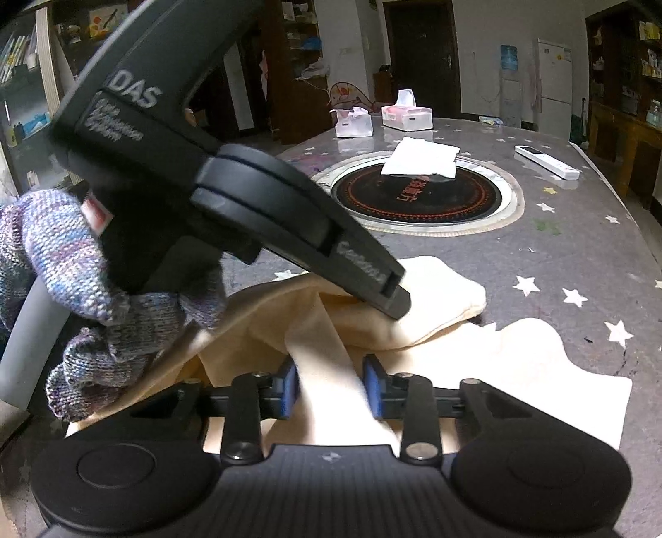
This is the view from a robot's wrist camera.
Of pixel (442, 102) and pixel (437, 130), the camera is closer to pixel (437, 130).
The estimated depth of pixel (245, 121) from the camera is 4.29 meters.
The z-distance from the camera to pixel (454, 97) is 3.67 meters.
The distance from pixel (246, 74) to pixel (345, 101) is 1.67 meters.
